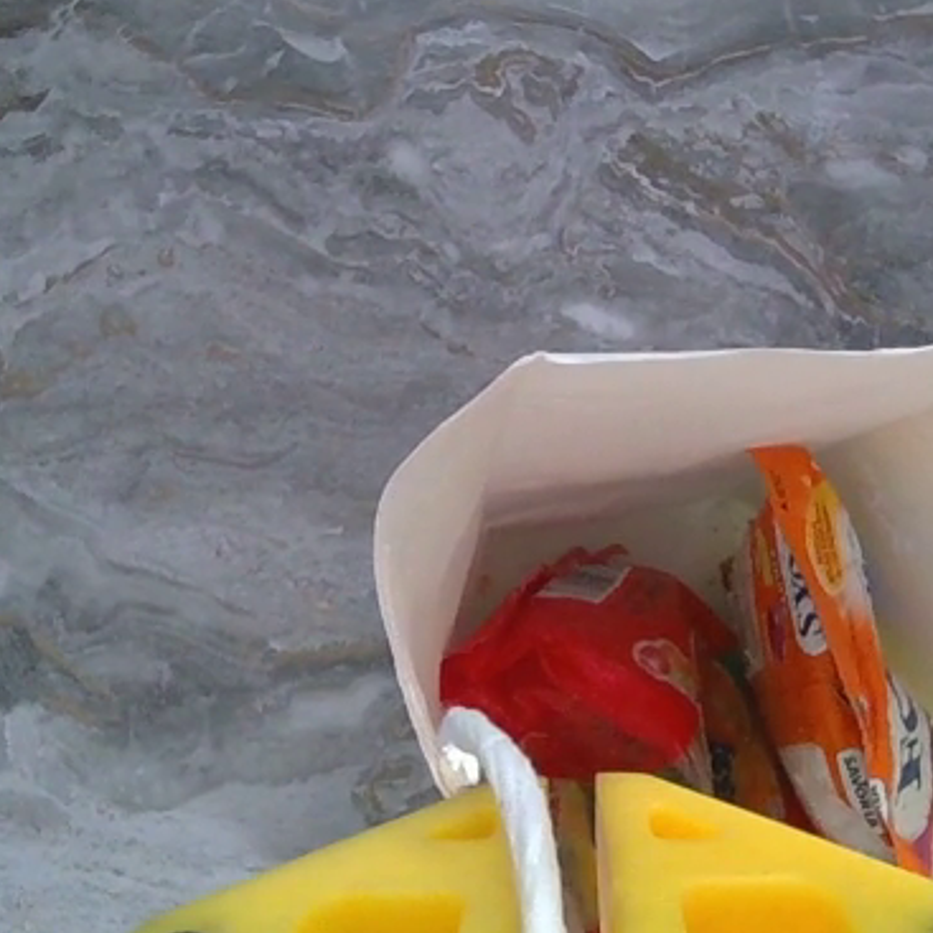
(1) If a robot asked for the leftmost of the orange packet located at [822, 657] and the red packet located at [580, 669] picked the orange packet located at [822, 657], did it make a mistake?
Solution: yes
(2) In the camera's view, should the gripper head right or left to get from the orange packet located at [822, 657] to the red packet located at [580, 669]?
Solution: left
